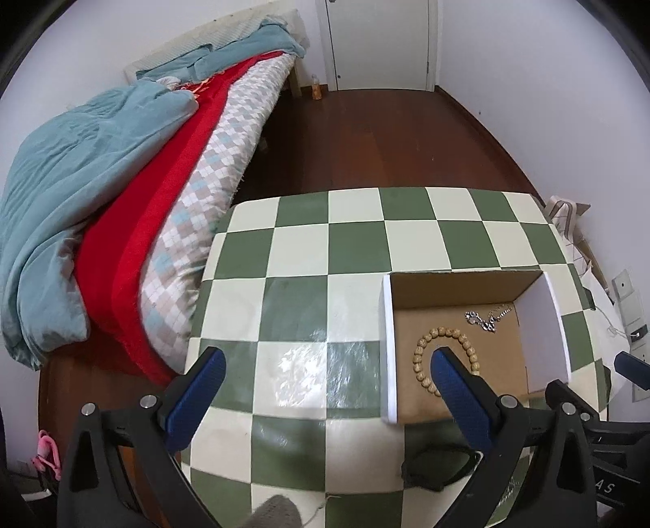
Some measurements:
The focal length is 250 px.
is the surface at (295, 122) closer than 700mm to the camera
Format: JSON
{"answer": false}
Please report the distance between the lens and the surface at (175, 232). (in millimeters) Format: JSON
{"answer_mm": 341}
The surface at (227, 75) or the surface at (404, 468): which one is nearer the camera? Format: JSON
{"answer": "surface at (404, 468)"}
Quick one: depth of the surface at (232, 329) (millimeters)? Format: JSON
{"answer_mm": 271}
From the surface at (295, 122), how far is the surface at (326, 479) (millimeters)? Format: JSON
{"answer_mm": 1747}
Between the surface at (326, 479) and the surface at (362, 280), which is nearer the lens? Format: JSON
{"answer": "surface at (326, 479)"}
